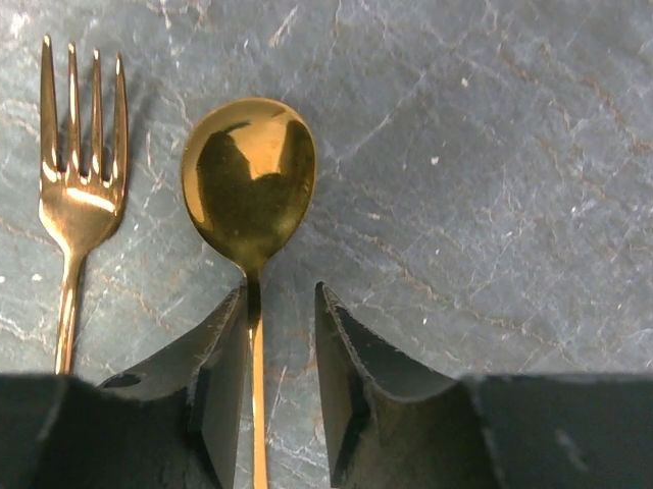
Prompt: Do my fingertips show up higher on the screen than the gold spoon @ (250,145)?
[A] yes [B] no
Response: B

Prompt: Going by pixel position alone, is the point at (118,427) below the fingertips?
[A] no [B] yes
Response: B

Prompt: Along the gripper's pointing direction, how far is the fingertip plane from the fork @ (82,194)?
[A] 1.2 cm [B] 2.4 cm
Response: A

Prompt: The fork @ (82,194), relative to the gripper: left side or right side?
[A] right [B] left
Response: B

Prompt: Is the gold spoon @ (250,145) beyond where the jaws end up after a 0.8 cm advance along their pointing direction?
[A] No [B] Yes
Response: B

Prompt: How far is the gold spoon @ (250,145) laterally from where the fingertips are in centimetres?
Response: 0.8 cm to the left

